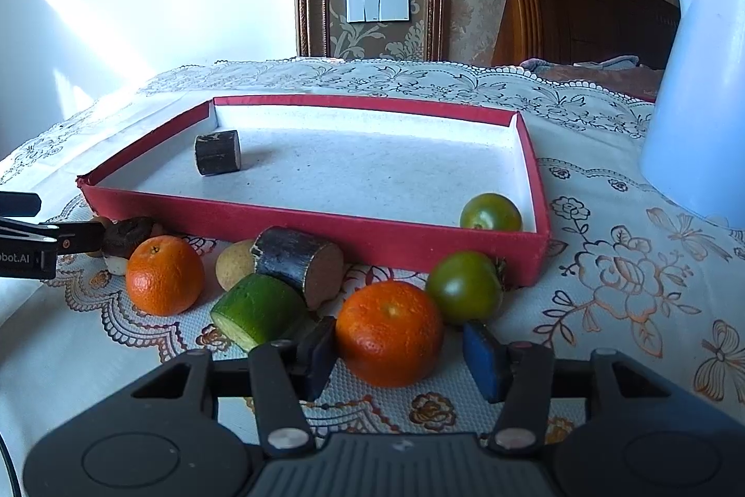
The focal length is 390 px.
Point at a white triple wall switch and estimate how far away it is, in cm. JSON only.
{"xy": [379, 4], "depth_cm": 87.8}
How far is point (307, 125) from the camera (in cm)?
36.3
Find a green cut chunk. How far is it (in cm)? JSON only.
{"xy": [258, 308], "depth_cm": 14.7}
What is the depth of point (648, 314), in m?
0.18
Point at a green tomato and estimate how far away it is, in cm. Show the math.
Position in the image: (489, 212)
Edges: (463, 209), (520, 214)
Size in pixels = sqrt((520 - 463)^2 + (214 - 209)^2) = 57 px
Actual size: about 3.1 cm
Depth = focal length * actual size / size in pixels = 390 * 3.1 / 57 = 21.2 cm
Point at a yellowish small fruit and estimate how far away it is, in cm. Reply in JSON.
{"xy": [234, 264], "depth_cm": 17.6}
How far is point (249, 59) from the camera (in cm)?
85.4
